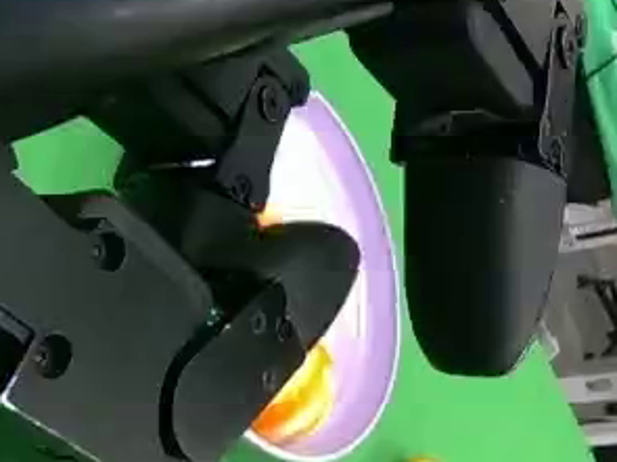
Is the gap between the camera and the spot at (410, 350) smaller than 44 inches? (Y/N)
Y

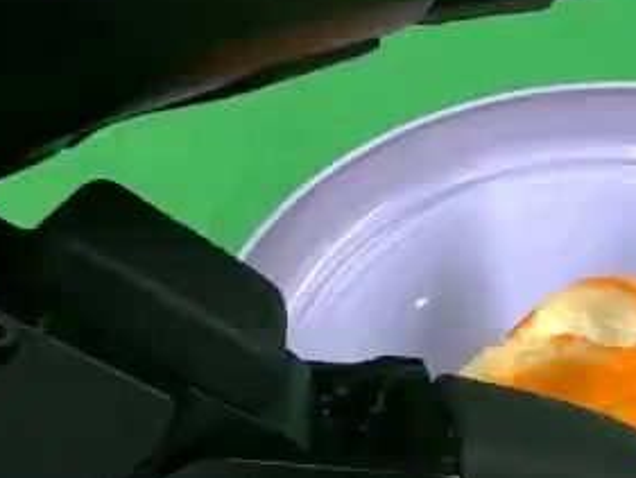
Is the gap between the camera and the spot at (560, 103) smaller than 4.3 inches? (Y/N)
N

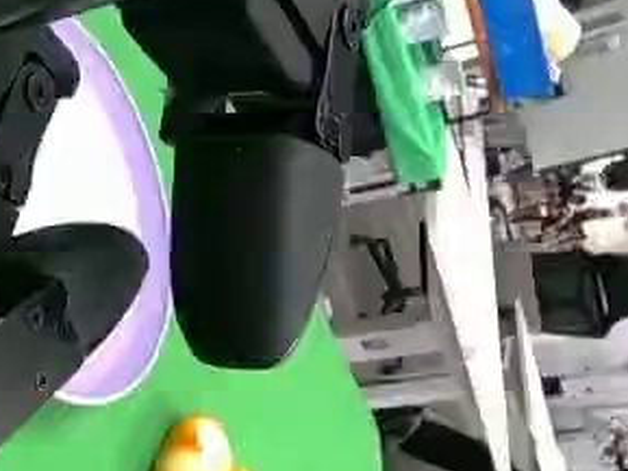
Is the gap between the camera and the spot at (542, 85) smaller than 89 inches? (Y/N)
Y

